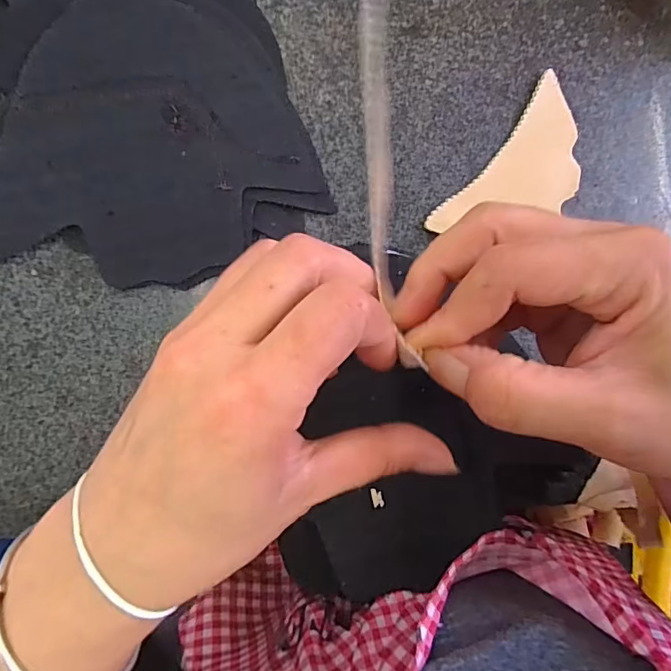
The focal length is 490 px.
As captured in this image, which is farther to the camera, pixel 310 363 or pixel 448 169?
pixel 448 169

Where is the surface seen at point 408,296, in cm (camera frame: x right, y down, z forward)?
(2.6, -1.5, 17.7)

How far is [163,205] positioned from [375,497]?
7.98 inches

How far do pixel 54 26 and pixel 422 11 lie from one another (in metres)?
0.227

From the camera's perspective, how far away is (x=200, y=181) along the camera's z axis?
0.288 m

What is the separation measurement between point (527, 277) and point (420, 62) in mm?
229

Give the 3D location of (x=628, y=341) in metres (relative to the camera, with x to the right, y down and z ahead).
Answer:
(0.092, 0.001, 0.154)

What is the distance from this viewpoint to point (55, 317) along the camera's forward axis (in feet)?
0.952

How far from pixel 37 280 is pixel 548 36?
1.205ft

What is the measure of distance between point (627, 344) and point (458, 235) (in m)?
0.064

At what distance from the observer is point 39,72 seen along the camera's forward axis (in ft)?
0.902

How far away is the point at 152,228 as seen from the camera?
0.946 feet

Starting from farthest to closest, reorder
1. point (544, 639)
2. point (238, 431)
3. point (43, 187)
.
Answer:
1. point (43, 187)
2. point (544, 639)
3. point (238, 431)

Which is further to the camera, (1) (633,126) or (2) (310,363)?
(1) (633,126)

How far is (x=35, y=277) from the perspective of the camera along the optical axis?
29.0 cm

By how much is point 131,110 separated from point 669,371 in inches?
11.58

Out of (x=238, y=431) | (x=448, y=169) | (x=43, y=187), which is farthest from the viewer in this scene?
(x=448, y=169)

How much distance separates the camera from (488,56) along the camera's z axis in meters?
0.318

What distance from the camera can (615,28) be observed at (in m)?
0.327

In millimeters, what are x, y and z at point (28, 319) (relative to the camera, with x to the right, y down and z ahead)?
(-178, -11, 289)

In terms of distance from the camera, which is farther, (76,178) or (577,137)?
(577,137)

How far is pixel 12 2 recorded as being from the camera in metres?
0.275

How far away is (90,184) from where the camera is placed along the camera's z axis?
0.925 ft
